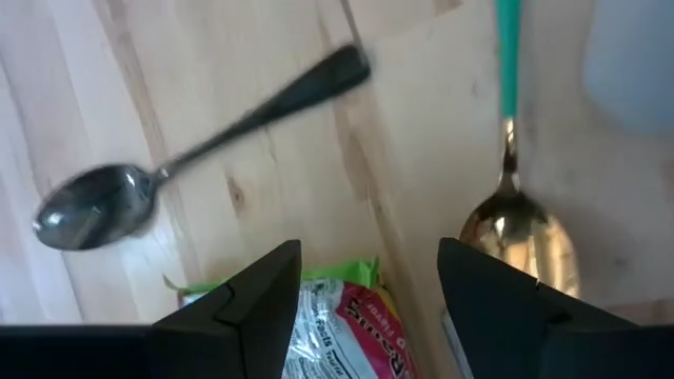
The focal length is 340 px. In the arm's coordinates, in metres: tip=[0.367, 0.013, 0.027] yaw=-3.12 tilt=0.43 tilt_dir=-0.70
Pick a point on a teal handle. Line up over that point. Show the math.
Teal handle: at (516, 225)
Going straight down, the gripper lands at: (395, 229)
Offset right in the image ≈ 0.046 m
Offset up in the image ≈ 0.007 m
Image right, in the arm's axes = (cos(yaw), sin(yaw)) = (cos(-3.12), sin(-3.12)) = (-1.000, -0.022)
Image up, in the arm's axes = (-sin(yaw), cos(yaw)) = (0.022, -1.000)
Move = offset right * image right + offset up * image up = 0.046 * (-1.000, -0.022) + 0.007 * (0.022, -1.000) = (-0.046, -0.008) m
Goal = tip + move = (0.367, 0.013) + (-0.046, -0.008) = (0.321, 0.005) m
Distance to move = sqrt((-0.046)^2 + (-0.008)^2) = 0.047 m
Lined up before the move (within 0.02 m)? 0.047 >= 0.02, so no
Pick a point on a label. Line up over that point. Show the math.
Label: at (337, 317)
Going straight down, the gripper lands at: (395, 229)
Offset right in the image ≈ -0.014 m
Offset up in the image ≈ -0.026 m
Image right, in the arm's axes = (cos(yaw), sin(yaw)) = (cos(-3.12), sin(-3.12)) = (-1.000, -0.022)
Image up, in the arm's axes = (-sin(yaw), cos(yaw)) = (0.022, -1.000)
Move = offset right * image right + offset up * image up = -0.014 * (-1.000, -0.022) + (-0.026) * (0.022, -1.000) = (0.013, 0.026) m
Goal = tip + move = (0.367, 0.013) + (0.013, 0.026) = (0.380, 0.039) m
Distance to move = sqrt(0.013^2 + 0.026^2) = 0.029 m
Lined up before the move (within 0.02 m)? 0.029 >= 0.02, so no
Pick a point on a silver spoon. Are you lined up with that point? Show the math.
Silver spoon: at (96, 205)
Going straight down, the gripper lands at: (395, 229)
Offset right in the image ≈ -0.152 m
Offset up in the image ≈ 0.008 m
Image right, in the arm's axes = (cos(yaw), sin(yaw)) = (cos(-3.12), sin(-3.12)) = (-1.000, -0.022)
Image up, in the arm's axes = (-sin(yaw), cos(yaw)) = (0.022, -1.000)
Move = offset right * image right + offset up * image up = -0.152 * (-1.000, -0.022) + 0.008 * (0.022, -1.000) = (0.152, -0.005) m
Goal = tip + move = (0.367, 0.013) + (0.152, -0.005) = (0.519, 0.008) m
Distance to move = sqrt(0.152^2 + (-0.005)^2) = 0.152 m
Lined up (within 0.02 m)? 0.152 >= 0.02, so no
